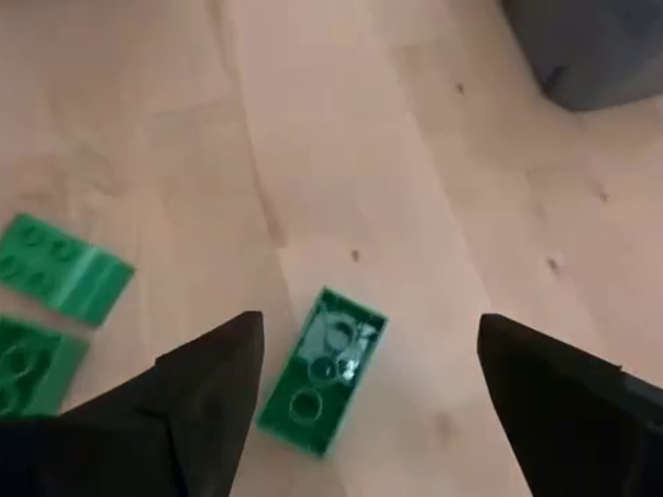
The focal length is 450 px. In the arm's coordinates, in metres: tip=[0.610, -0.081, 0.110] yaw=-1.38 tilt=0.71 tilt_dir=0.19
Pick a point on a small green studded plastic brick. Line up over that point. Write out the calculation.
Small green studded plastic brick: at (322, 369)
Spot straight below the gripper: (360, 363)
Error right in the picture ~ -0.016 m
Error up in the picture ~ -0.002 m
Picture right, in the arm's axes = (cos(yaw), sin(yaw)) = (cos(-1.38), sin(-1.38)) = (0.190, -0.982)
Picture up, in the arm's axes = (-sin(yaw), cos(yaw)) = (0.982, 0.190)
Move = error right * picture right + error up * picture up = -0.016 * (0.190, -0.982) + (-0.002) * (0.982, 0.190) = (-0.005, 0.015) m
Goal = tip + move = (0.610, -0.081) + (-0.005, 0.015) = (0.605, -0.066) m
Length of the move = sqrt((-0.005)**2 + 0.015**2) = 0.016 m
Lined up to begin with (within 0.02 m)? 0.016 < 0.02, so yes
